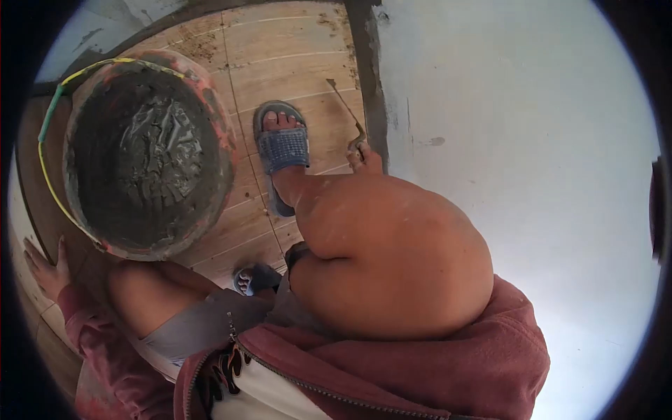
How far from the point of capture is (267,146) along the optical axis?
404 mm

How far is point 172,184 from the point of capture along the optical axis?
0.308m

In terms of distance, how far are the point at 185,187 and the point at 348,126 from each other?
1.328ft

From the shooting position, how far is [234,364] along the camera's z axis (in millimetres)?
146

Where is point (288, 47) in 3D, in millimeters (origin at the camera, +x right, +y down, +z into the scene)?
(-111, -364, 368)

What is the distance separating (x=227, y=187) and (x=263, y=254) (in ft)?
1.063

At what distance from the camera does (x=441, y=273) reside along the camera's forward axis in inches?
4.49

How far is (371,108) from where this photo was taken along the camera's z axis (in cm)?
50.7

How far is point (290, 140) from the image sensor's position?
408mm

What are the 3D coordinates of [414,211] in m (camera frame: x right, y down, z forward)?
(0.052, 0.000, 0.140)

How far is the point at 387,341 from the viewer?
5.01 inches

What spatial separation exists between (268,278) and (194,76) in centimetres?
51.6

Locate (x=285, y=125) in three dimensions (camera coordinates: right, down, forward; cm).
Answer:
(-11.1, -17.7, 41.2)

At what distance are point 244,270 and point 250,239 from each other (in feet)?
0.280

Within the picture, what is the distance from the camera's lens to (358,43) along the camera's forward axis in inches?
17.03

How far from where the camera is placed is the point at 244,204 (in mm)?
471
